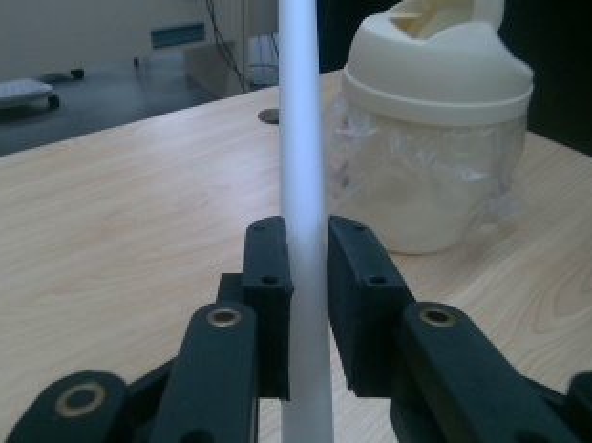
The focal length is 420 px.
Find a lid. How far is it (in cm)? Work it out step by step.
Position in the image: (434, 71)
Endpoints: (348, 63), (522, 63)
Apparent span = 522 - 348 = 174 px
True span ≈ 11.0 cm
Depth = focal length · true span / apparent span = 420 · 11.0 / 174 = 26.6 cm
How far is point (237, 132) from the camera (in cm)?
51.0
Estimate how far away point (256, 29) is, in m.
1.62
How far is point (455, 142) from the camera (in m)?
0.27
